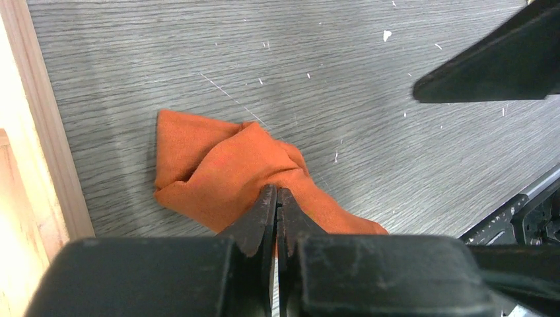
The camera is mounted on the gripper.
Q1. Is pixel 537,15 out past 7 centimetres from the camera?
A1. yes

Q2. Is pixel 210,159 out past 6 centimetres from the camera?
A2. yes

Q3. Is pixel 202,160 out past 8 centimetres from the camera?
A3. yes

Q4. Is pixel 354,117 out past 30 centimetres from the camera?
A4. no

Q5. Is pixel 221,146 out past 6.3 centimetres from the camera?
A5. yes

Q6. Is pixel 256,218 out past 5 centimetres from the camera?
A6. yes

